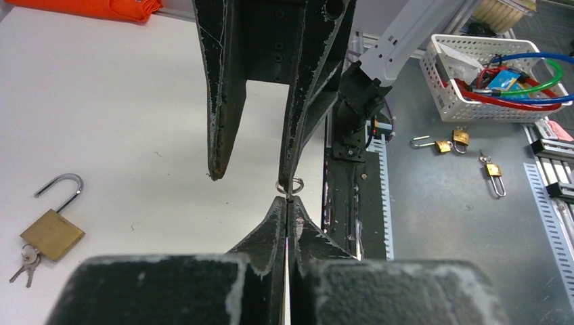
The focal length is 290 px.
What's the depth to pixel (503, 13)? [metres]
0.797 metres
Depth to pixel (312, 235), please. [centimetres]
9.2 centimetres
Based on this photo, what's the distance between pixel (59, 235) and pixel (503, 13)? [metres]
1.122 metres
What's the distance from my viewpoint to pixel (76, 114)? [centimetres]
53.7 centimetres
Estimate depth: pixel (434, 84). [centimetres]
70.3 centimetres
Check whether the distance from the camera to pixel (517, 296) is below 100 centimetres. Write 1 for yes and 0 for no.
1
